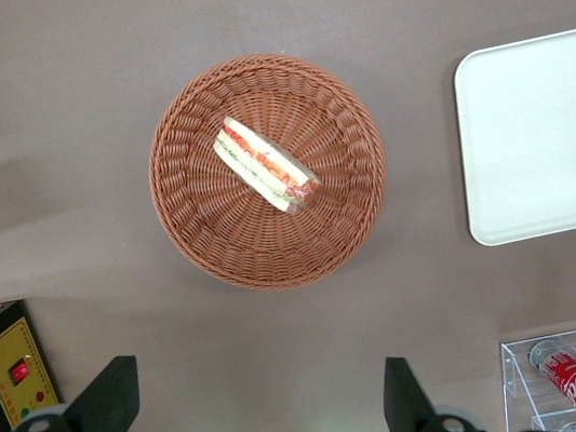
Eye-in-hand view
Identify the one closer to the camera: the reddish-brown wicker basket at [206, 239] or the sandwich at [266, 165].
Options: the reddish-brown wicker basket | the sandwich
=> the sandwich
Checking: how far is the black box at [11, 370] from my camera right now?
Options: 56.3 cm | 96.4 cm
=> 56.3 cm
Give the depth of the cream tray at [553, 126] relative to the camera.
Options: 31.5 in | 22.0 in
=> 22.0 in
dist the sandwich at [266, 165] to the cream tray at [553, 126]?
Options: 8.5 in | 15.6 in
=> 15.6 in
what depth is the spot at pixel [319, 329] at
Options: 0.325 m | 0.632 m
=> 0.632 m
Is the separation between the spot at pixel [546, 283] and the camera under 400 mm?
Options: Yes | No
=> No
